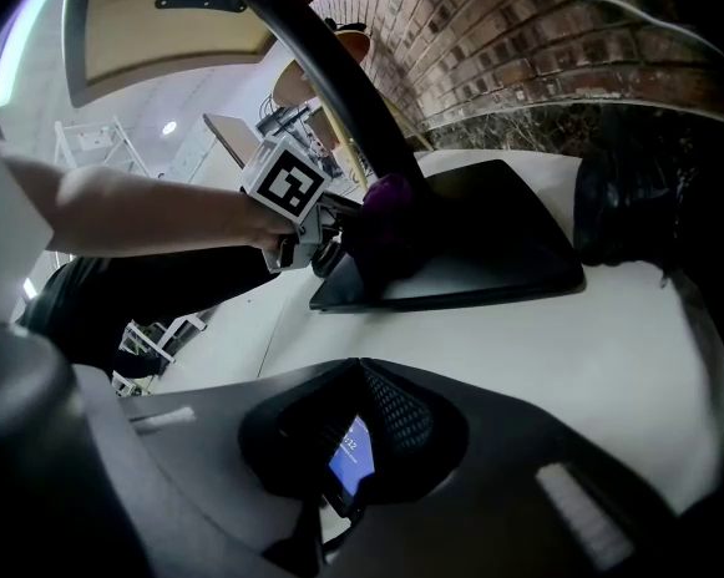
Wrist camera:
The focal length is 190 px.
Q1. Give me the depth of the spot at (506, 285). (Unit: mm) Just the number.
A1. 161

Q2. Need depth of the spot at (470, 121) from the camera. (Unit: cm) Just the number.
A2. 46.5

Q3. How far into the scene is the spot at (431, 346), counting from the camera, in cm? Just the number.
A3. 19.6

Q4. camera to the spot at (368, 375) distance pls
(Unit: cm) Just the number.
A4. 9.9

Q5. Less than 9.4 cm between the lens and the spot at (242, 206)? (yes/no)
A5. no

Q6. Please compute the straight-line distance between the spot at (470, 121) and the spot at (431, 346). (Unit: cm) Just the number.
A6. 78.1

